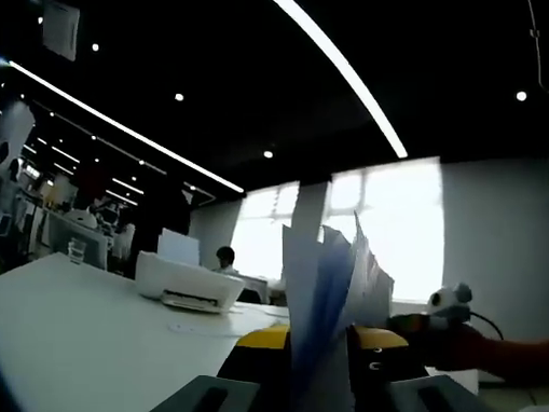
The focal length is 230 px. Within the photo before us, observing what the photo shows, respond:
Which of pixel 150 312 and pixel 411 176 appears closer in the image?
pixel 150 312

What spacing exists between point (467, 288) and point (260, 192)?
4757 mm

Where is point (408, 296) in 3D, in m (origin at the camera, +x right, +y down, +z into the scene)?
(1.433, 0.988, 2.028)

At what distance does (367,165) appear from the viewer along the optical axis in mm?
3200

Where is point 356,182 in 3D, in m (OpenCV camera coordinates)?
(1.208, -0.356, 3.215)

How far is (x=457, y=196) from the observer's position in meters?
1.965

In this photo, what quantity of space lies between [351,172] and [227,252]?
219.0 cm

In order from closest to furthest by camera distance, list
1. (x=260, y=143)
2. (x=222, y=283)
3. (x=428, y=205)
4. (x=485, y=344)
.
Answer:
(x=485, y=344) < (x=222, y=283) < (x=428, y=205) < (x=260, y=143)

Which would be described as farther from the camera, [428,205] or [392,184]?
[392,184]

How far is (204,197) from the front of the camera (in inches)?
250.92

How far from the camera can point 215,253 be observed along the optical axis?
526.6 cm

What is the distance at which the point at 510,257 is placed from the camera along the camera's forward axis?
49.55 inches

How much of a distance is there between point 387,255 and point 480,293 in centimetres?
123.1

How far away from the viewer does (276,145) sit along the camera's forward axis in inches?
141.29

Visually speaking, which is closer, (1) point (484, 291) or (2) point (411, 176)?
(1) point (484, 291)

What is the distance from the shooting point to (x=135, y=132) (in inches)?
134.94

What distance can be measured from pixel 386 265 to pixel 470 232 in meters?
1.083

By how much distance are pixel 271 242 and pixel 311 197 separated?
1.090 meters

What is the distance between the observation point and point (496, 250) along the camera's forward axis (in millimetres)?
1413

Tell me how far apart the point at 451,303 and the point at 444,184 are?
257.3 cm

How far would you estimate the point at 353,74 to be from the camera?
1607 millimetres

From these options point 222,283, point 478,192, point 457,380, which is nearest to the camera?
point 457,380

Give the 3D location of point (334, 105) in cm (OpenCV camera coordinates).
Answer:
(69.2, -125.0, 252.8)
